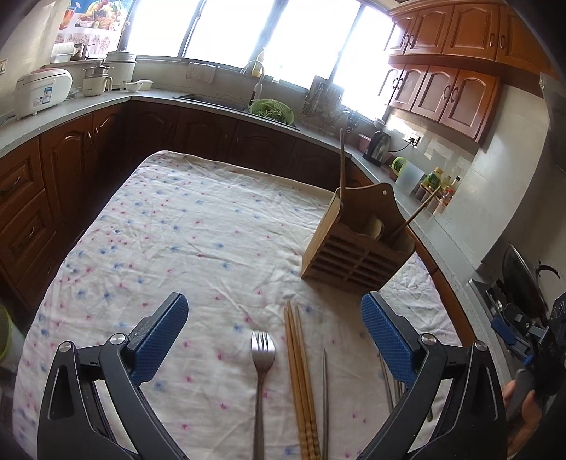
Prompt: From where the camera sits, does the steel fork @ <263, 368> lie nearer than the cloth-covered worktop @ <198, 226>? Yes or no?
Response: yes

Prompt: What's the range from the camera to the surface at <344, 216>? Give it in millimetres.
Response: approximately 337 millimetres

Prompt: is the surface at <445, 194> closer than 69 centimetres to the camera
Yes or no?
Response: no

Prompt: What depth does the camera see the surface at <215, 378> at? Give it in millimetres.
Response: approximately 186 millimetres

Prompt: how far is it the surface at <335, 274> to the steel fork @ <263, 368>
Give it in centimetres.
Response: approximately 19.1 centimetres

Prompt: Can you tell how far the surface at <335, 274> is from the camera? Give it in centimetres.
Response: approximately 33.8 centimetres

